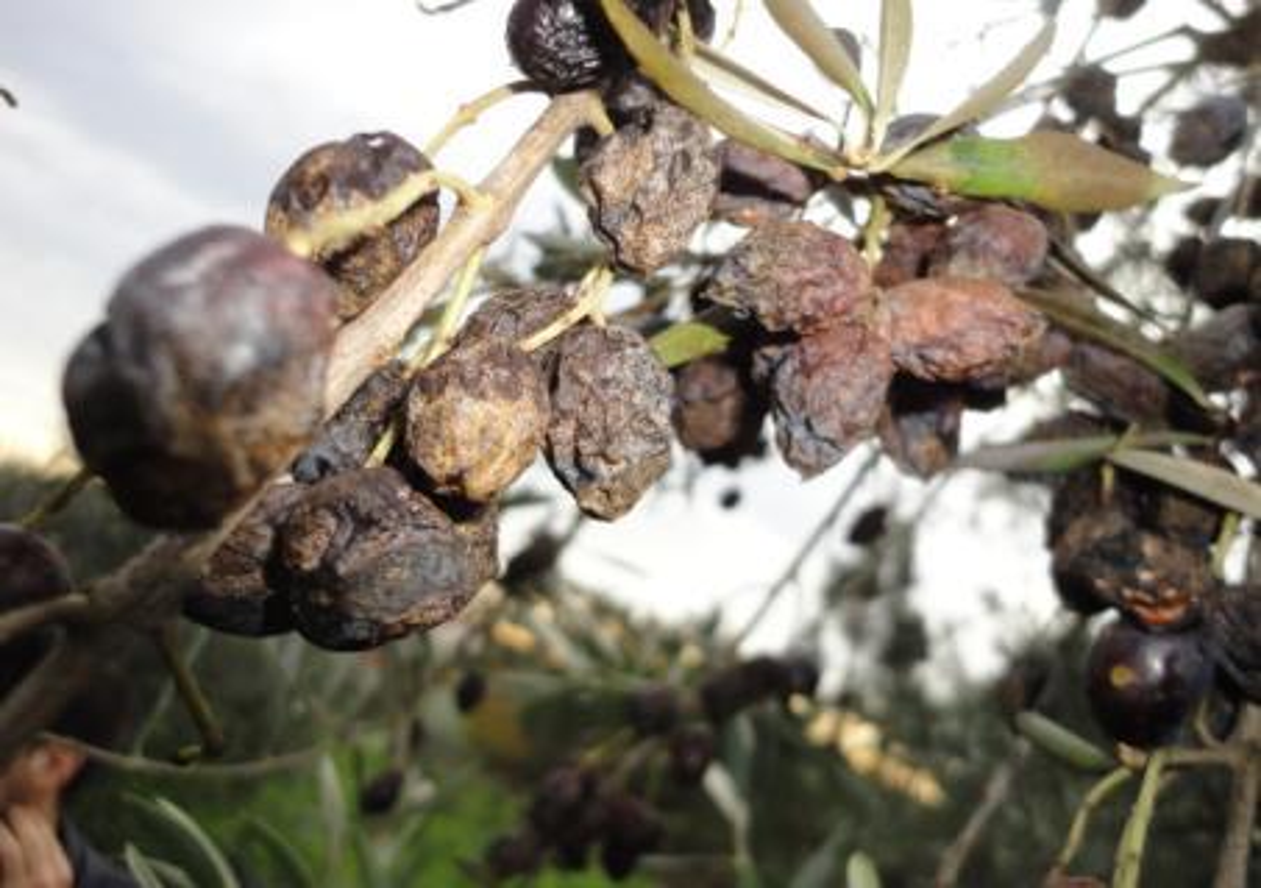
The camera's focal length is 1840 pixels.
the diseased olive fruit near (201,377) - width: 1.7 cm
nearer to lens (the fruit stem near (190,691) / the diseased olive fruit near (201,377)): the diseased olive fruit
